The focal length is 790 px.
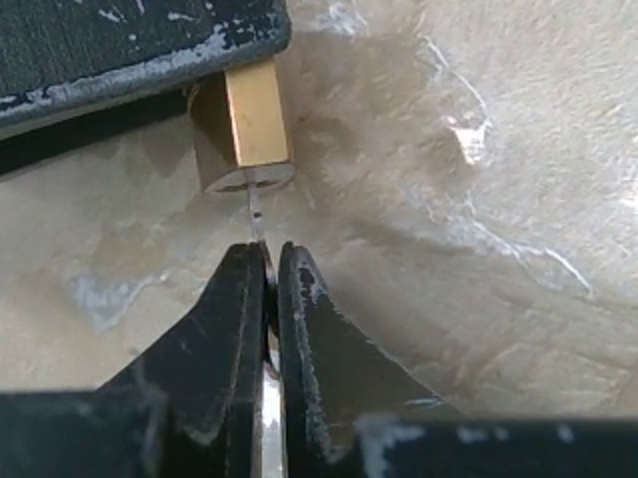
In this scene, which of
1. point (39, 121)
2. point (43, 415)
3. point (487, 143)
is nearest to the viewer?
point (43, 415)

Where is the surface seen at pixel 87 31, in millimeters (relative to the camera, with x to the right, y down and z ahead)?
(-33, -30, 109)

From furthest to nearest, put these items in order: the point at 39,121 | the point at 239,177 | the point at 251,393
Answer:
the point at 239,177 > the point at 39,121 > the point at 251,393

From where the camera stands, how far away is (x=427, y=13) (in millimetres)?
166

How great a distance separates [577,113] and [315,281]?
65 millimetres

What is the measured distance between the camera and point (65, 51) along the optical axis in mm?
108

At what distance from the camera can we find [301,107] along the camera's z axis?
6.93 inches

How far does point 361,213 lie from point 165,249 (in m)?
0.050

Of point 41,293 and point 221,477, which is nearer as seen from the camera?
point 221,477

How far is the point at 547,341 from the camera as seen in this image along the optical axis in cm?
15.0

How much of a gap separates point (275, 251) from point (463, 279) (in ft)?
0.138

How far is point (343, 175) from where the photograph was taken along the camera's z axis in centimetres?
17.0

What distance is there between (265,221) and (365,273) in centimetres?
2.7

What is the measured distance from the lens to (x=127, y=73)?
0.360ft

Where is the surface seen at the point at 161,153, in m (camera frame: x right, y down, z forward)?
(-0.039, -0.021, 0.190)

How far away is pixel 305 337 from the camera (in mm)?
99

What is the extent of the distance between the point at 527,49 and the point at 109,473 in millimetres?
141

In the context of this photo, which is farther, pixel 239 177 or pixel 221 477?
pixel 239 177

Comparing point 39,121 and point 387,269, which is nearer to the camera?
point 39,121

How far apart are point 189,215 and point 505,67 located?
0.079 metres

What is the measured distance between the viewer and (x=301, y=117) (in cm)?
17.6

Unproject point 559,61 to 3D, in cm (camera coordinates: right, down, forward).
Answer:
(4.7, -3.5, 15.4)

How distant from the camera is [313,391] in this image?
8.2 cm
